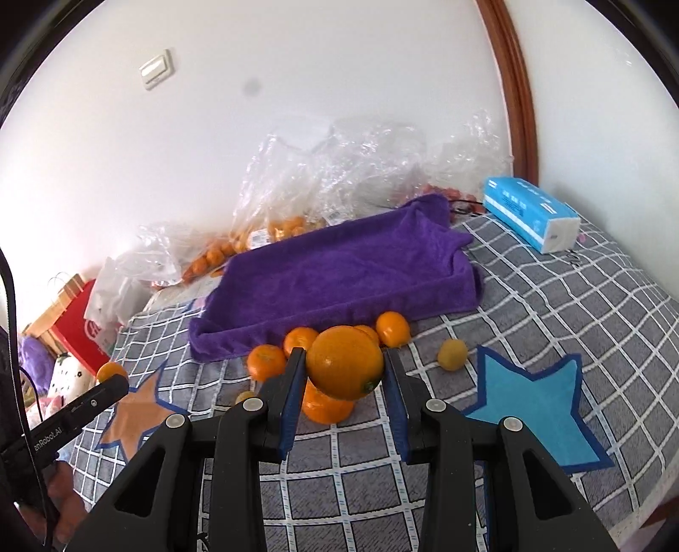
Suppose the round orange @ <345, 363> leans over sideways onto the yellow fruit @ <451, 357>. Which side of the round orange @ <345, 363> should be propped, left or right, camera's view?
right

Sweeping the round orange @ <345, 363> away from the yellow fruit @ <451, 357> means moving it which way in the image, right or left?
left

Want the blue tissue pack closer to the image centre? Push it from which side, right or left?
right

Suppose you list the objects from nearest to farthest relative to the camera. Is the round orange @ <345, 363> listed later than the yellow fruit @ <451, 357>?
no

